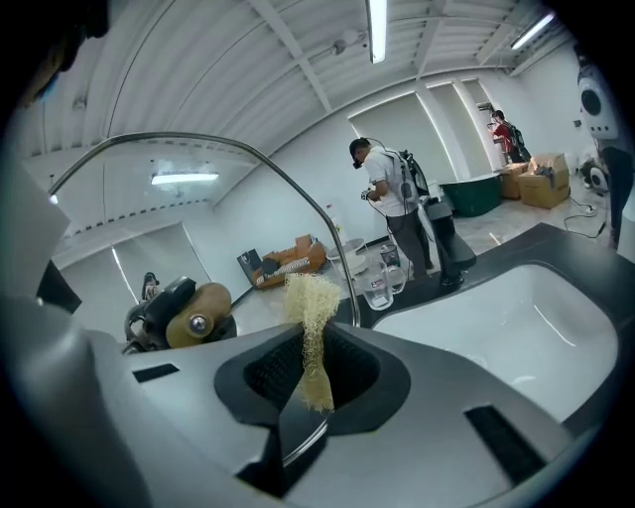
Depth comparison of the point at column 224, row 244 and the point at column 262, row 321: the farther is the point at column 224, row 244.
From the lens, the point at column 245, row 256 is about 3.62 meters away.
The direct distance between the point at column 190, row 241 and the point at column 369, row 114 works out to 4.85 meters.
